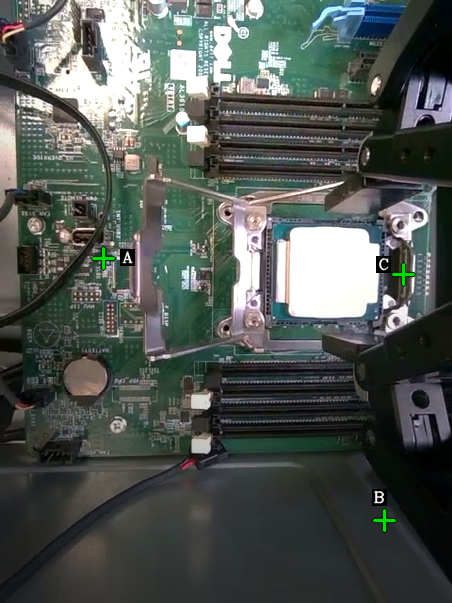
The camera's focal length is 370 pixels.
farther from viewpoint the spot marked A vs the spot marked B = the spot marked A
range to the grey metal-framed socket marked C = 18.1 centimeters
